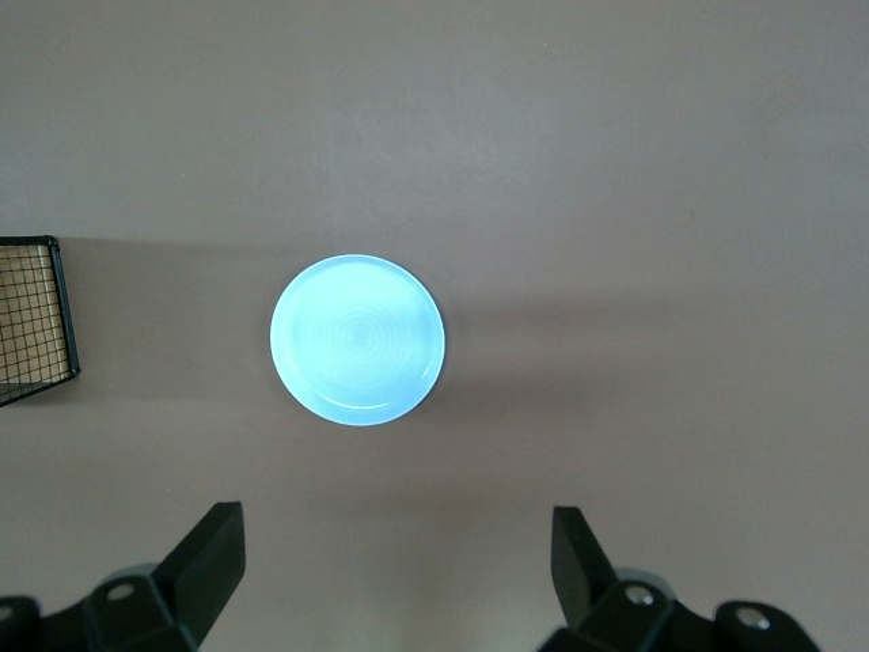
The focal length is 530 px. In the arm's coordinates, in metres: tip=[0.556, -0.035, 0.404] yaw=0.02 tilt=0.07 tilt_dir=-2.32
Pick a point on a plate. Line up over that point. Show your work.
Plate: pixel (357, 326)
Going straight down, the gripper lands at: (442, 321)
Error right in the image ≈ -0.093 m
Error up in the image ≈ -0.007 m
Image right, in the arm's axes = (cos(yaw), sin(yaw)) = (cos(0.02), sin(0.02)) = (1.000, 0.020)
Image up, in the arm's axes = (-sin(yaw), cos(yaw)) = (-0.020, 1.000)
Move = error right × image right + error up × image up = -0.093 × (1.000, 0.020) + (-0.007) × (-0.020, 1.000) = (-0.093, -0.009) m
Goal = tip + move = (0.556, -0.035) + (-0.093, -0.009) = (0.463, -0.044) m
Length of the move = √((-0.093)² + (-0.009)²) = 0.093 m
Lined up before the move (within 0.02 m)? 0.093 ≥ 0.02, so no
